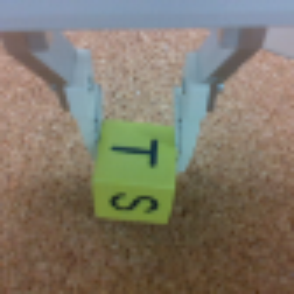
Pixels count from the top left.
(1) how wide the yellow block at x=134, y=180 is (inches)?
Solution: My estimate is 1.4 in.
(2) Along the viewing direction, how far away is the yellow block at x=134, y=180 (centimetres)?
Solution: 16.4 cm from the camera.
